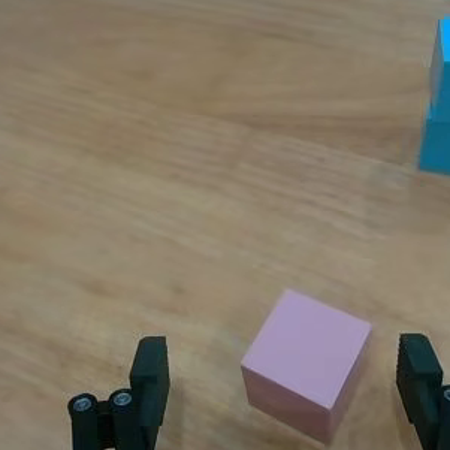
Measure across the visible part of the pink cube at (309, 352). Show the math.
Real size ≈ 4.0 cm
Opposite edges: (278, 418), (331, 306)
Size in pixels = √((331 − 278)² + (418 − 306)²) = 124 px
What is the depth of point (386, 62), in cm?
31.6
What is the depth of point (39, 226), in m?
0.26
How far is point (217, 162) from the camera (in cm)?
27.6
